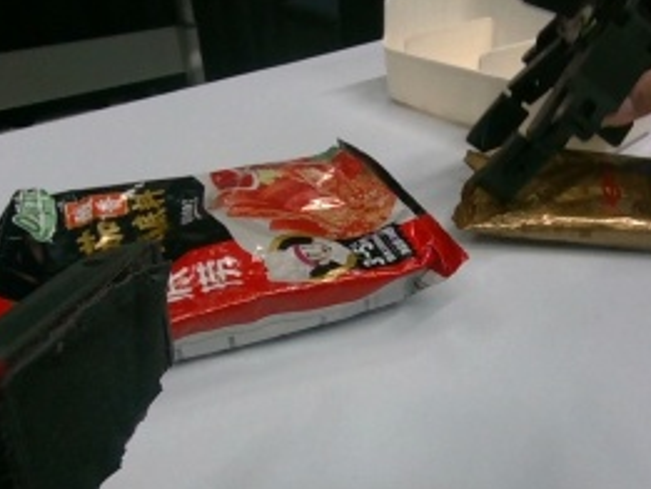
The z-distance from the camera to point <360, 61> is 62.7 centimeters.
The distance from the crinkled gold snack packet at <627, 200> to point <609, 435> is 15.2 centimeters.
In the depth comparison of the crinkled gold snack packet at <627, 200> and point <155, 101>, the closer one is the crinkled gold snack packet at <627, 200>.
The z-distance from the camera to point <597, 462> is 18.8 centimeters.
Looking at point <173, 380> and point <185, 130>, what sits nearer the lens is point <173, 380>.
Seen from the camera, point <407, 480> lies at a depth of 18.8 centimeters.
From where the picture was taken, point <609, 435> is about 19.7 centimeters away.
